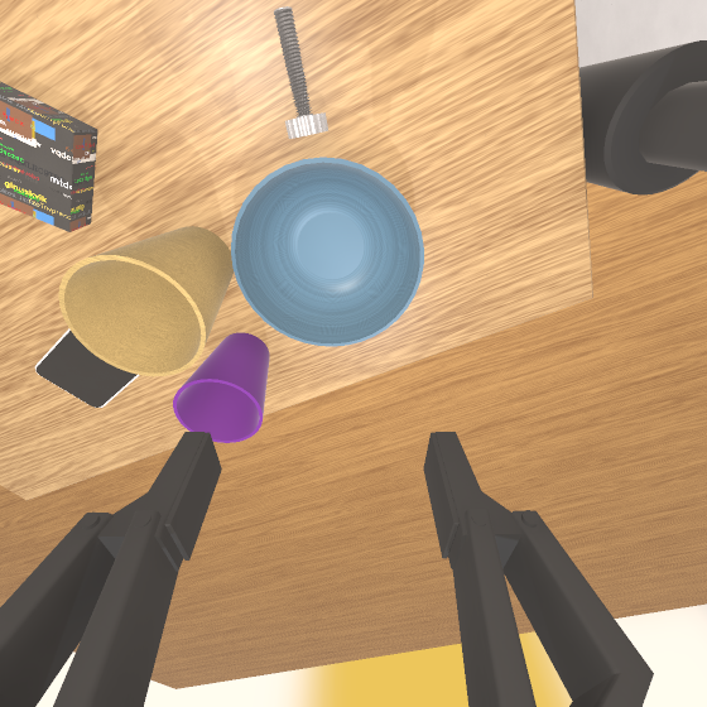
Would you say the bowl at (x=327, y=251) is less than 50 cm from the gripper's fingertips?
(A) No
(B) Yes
(B)
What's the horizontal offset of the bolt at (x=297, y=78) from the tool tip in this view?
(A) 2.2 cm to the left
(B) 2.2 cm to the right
(A)
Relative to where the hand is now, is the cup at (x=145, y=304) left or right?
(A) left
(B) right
(A)
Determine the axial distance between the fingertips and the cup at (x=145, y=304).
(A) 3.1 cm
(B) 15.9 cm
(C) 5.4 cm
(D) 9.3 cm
(B)
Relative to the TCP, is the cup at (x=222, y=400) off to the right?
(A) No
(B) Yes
(A)
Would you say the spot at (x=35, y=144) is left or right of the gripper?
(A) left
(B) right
(A)
